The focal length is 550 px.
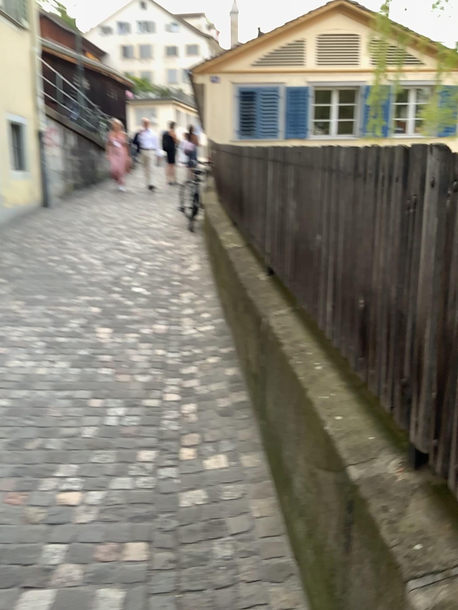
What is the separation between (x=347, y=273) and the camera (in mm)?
1459

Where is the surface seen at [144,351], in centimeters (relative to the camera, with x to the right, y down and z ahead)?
(-56, 31, 361)

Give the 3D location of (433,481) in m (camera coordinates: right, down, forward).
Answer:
(0.42, 0.36, 1.12)

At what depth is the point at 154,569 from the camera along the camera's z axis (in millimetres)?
1831

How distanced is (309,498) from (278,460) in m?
0.48

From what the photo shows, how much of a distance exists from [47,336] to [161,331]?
79cm

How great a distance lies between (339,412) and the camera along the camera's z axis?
4.78ft

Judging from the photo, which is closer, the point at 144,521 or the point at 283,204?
the point at 144,521

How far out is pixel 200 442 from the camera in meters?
2.55

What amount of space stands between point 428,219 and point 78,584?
1570 millimetres

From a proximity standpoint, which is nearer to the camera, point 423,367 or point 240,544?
point 423,367

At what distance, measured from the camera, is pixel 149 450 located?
8.21 feet

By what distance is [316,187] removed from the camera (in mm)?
1745

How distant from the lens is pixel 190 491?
221 cm

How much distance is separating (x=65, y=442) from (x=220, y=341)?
144 cm

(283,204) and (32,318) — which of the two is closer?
(283,204)

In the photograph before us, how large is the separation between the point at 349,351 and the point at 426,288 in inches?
19.0

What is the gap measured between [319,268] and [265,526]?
3.14ft

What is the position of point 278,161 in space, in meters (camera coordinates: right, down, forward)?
(0.21, -0.62, 2.34)

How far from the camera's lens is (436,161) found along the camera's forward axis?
92 cm

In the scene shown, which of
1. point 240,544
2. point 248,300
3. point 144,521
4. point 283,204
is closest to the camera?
point 240,544

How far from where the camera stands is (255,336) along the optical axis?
2.48 metres

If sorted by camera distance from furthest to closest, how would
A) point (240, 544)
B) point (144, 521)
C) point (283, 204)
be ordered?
point (283, 204) → point (144, 521) → point (240, 544)
